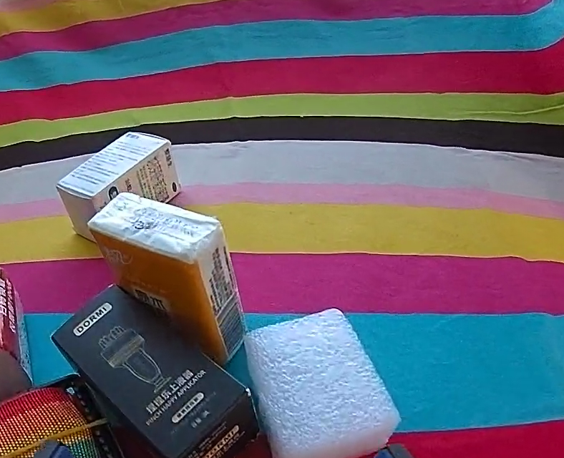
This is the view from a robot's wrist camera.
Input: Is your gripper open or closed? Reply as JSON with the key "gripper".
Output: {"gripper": "open"}
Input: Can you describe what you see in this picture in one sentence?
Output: Several packages, a white foam-like block and a rainbow-coloured woven item sit together on a brightly striped cloth.
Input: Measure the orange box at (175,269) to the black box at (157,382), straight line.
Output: Around 4.2 cm
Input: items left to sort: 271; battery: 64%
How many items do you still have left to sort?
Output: 271 items
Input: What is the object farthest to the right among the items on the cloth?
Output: A white foam-like block
